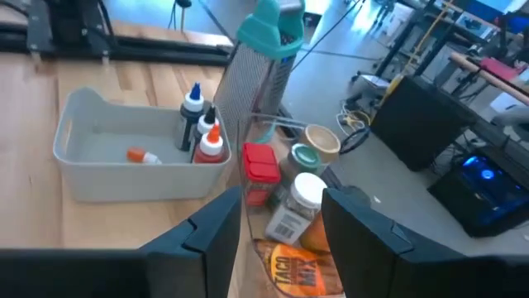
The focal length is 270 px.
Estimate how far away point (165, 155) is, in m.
0.421
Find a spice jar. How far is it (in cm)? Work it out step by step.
Location: (298, 208)
Edge pixels: (283, 200), (313, 219)
Apparent size = √((313 − 283)² + (219 − 200)²) = 36 px
Physical size ≈ 4.3 cm
Distance = focal length × physical size ÷ apparent size = 270 × 4.3 ÷ 36 = 32.2 cm
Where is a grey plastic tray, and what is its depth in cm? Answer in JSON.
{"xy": [103, 127], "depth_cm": 40.0}
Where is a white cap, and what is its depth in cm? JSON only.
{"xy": [307, 187], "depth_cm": 32.1}
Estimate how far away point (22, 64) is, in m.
0.456
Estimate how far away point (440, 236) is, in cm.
184.5
